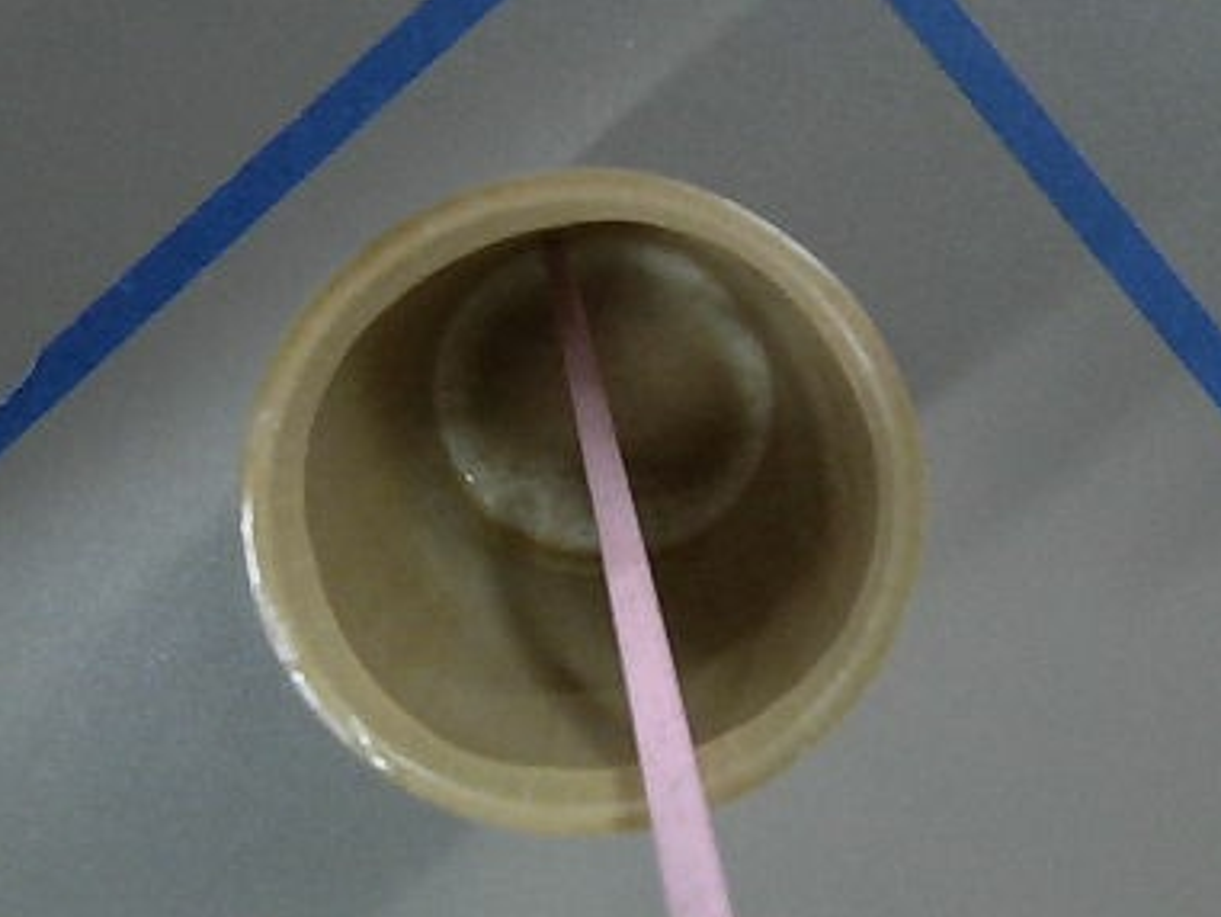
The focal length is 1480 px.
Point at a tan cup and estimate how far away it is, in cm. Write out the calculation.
Position in the image: (354, 655)
Endpoints: (256, 599), (907, 406)
Size in pixels = √((907 - 256)² + (599 - 406)²) = 679 px
Real size ≈ 8.0 cm
Depth = focal length · real size / size in pixels = 1480 · 8.0 / 679 = 17.4 cm
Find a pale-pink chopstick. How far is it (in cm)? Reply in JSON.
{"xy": [645, 687], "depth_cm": 18.5}
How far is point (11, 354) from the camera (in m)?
0.302
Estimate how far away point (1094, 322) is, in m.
0.297
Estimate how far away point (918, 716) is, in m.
0.310
